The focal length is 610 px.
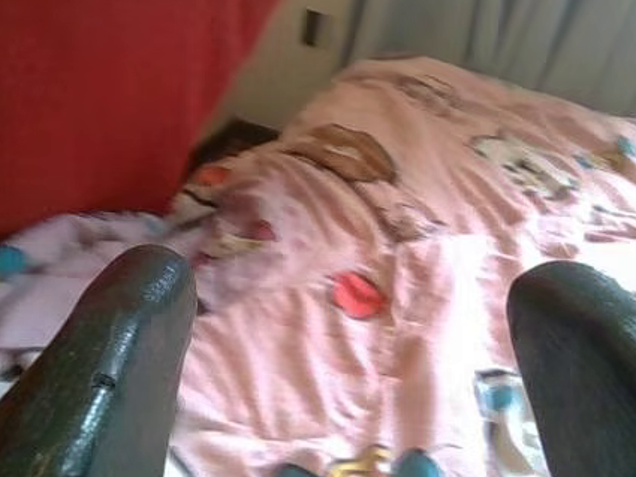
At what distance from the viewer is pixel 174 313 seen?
0.299 ft

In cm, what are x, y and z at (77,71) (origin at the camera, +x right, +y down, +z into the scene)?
(-17.1, -11.9, 42.5)

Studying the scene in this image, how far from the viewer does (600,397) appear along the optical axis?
2.90 inches

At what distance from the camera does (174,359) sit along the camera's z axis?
93 millimetres

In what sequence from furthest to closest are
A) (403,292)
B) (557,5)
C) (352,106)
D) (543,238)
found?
(557,5), (352,106), (543,238), (403,292)

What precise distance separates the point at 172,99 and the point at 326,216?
0.805ft

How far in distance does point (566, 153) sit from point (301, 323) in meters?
0.736

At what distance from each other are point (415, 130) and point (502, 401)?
573 millimetres

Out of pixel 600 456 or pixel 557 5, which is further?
pixel 557 5

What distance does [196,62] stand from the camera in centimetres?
55.9

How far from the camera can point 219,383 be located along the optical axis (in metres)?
0.454

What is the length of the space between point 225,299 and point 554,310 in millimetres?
489

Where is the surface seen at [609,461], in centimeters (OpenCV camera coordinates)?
(3.5, 2.7, 7.1)

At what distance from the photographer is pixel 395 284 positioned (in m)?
0.594

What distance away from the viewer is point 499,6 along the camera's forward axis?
1304mm

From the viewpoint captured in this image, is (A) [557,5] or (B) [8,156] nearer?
(B) [8,156]

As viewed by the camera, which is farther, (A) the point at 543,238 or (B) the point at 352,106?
(B) the point at 352,106

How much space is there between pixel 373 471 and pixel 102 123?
0.355 metres

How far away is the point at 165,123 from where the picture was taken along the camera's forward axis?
1.971 feet

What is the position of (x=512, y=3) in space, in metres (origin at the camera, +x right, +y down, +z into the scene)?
(0.417, -0.505, 1.304)

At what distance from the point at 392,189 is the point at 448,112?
33.3 cm

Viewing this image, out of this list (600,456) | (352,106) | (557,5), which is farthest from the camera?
(557,5)

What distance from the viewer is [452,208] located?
0.819 m
